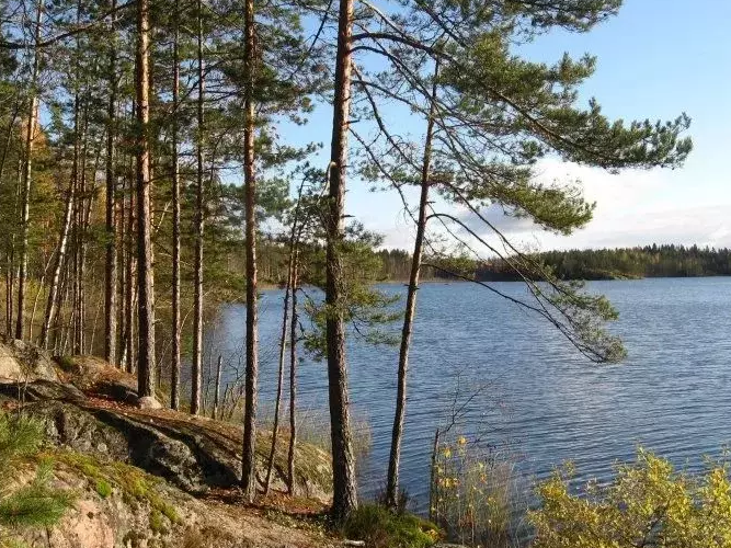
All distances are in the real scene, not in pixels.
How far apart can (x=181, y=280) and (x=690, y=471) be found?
15932 millimetres

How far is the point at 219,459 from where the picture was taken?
11205 mm

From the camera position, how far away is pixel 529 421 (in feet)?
61.2

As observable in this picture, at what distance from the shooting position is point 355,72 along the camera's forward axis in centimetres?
955

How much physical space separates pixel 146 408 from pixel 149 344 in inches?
47.9

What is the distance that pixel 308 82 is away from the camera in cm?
1050

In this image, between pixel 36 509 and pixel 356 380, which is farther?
pixel 356 380

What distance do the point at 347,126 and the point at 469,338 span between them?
1213 inches

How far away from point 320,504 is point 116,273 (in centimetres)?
1485

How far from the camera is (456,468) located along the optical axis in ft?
48.2

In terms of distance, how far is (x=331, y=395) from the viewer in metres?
9.71

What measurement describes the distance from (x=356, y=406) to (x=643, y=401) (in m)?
8.95

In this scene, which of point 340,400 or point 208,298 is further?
point 208,298

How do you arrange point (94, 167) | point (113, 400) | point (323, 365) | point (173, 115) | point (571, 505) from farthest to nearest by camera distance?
point (323, 365)
point (94, 167)
point (113, 400)
point (173, 115)
point (571, 505)

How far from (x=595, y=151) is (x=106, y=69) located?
993cm

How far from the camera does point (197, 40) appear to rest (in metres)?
13.3

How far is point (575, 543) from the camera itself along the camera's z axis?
865cm

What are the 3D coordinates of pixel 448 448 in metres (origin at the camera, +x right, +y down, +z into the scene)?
(1.72, 3.61, 13.85)

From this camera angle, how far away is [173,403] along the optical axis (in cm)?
1465

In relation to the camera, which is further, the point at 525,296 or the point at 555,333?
the point at 525,296

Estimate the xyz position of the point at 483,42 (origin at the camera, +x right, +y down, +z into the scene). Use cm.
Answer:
(146, -286, 823)

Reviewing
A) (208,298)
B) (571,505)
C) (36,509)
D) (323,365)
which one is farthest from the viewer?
(323,365)

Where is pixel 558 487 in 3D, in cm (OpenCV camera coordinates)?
(265, 292, 920)
